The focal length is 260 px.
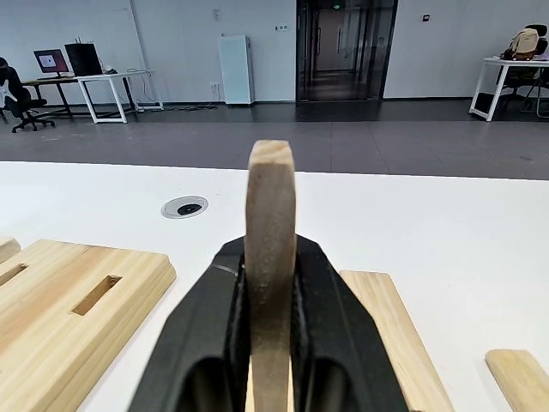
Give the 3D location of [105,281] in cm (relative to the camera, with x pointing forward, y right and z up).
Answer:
(19.1, -12.2, -4.4)

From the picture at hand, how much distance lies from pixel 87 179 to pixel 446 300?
1.637ft

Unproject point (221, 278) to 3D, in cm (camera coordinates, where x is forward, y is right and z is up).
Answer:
(6.8, -1.3, -1.5)

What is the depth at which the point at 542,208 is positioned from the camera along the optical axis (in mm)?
299

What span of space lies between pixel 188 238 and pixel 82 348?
0.141 meters

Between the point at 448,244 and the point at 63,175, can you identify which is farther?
the point at 63,175

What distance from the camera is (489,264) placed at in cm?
22.7

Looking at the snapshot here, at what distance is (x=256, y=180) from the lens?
0.208 feet

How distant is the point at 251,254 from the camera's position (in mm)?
67

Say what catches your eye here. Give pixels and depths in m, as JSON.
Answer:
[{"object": "crossbar", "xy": [270, 184], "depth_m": 0.063}]

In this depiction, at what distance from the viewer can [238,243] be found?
0.081 m

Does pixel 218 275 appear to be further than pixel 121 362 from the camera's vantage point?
No

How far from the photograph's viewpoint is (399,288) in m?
0.204

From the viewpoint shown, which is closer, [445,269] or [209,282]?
[209,282]

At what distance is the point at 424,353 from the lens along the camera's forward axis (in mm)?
143

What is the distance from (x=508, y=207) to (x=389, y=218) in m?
0.145

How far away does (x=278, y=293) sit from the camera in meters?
0.070

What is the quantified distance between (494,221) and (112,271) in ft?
1.220
